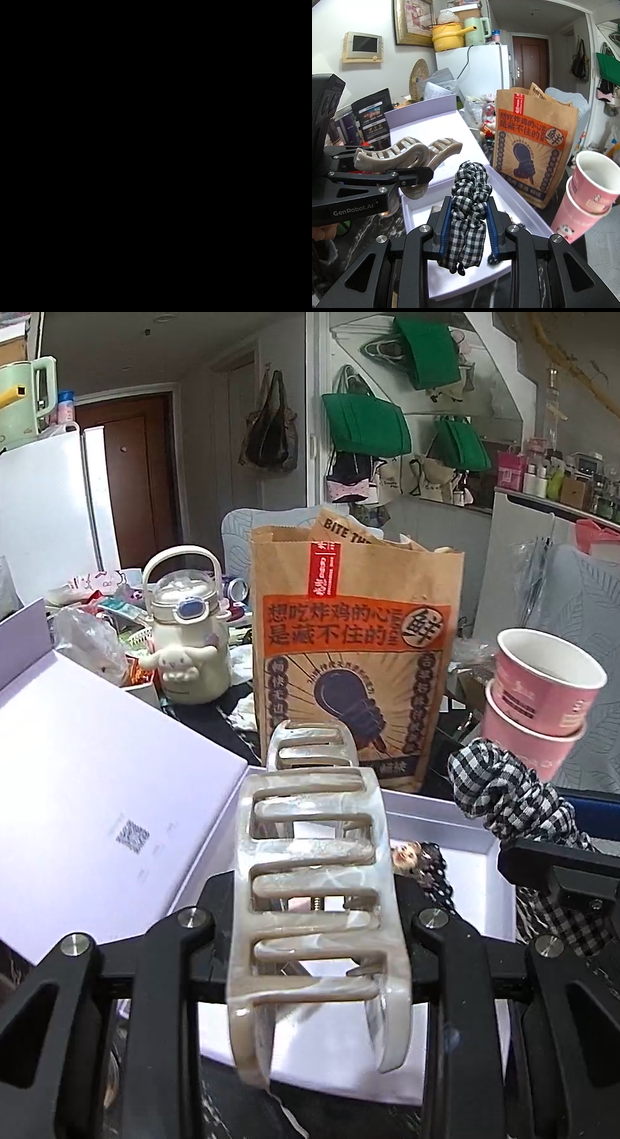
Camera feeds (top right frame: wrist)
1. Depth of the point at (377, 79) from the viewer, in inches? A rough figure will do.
21 inches
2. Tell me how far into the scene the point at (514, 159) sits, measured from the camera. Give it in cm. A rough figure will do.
29 centimetres
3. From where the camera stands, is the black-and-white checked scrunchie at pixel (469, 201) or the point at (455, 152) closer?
The black-and-white checked scrunchie at pixel (469, 201)
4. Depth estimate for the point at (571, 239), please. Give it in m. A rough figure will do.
0.16 metres
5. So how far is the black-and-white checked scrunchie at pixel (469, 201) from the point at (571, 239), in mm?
212 millimetres
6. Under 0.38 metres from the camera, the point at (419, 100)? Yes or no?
No
